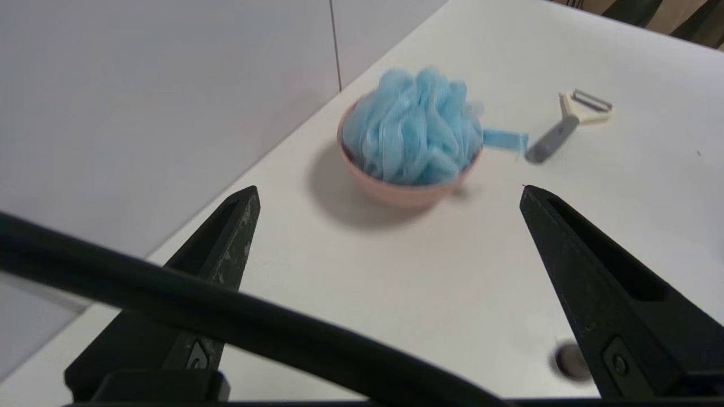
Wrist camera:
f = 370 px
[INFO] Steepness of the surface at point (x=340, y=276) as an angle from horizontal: 0 deg
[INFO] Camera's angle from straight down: 34 deg
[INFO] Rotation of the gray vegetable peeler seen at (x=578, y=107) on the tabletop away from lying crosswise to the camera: 45 deg
